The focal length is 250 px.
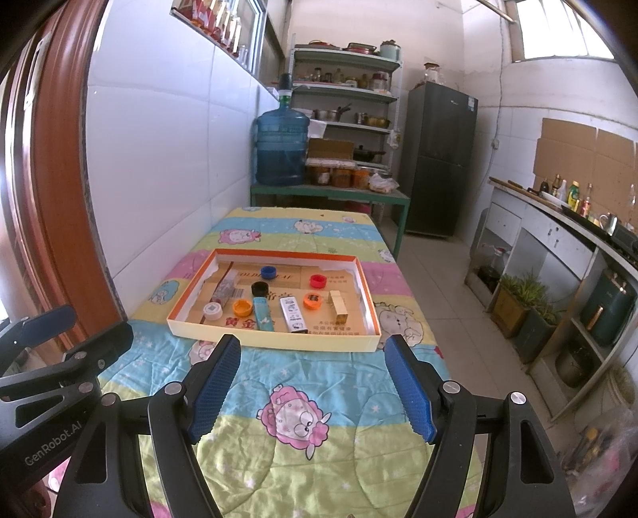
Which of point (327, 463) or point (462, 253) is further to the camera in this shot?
point (462, 253)

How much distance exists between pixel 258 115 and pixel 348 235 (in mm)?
900

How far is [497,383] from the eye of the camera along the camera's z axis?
80.0 cm

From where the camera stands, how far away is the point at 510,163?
1.42 metres

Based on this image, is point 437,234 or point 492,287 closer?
point 492,287

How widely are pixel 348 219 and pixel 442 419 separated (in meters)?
0.79

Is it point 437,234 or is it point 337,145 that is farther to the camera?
point 437,234

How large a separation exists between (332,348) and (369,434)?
12.8 centimetres

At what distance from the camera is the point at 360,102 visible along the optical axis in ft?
6.51

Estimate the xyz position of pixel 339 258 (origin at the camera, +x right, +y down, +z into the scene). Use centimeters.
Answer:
(5.0, -3.0, 50.3)

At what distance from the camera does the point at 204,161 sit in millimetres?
590

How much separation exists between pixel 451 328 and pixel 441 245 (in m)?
1.17

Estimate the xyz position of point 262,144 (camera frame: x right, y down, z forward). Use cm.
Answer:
(-26.1, -63.8, 108.5)

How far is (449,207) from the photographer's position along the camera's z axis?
2053 millimetres

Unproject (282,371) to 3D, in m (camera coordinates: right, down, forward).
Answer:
(-0.040, 0.124, 0.289)

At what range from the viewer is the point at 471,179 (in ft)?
6.42

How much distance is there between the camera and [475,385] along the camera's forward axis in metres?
0.81

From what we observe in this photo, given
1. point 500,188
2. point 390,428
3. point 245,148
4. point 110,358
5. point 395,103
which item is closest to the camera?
point 110,358

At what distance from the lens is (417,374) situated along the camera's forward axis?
81mm

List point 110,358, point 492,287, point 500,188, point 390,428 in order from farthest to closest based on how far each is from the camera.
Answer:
point 492,287
point 500,188
point 390,428
point 110,358

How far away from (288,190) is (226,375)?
115.7 centimetres

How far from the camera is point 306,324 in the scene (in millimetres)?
368

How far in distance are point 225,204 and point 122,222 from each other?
53.6 centimetres
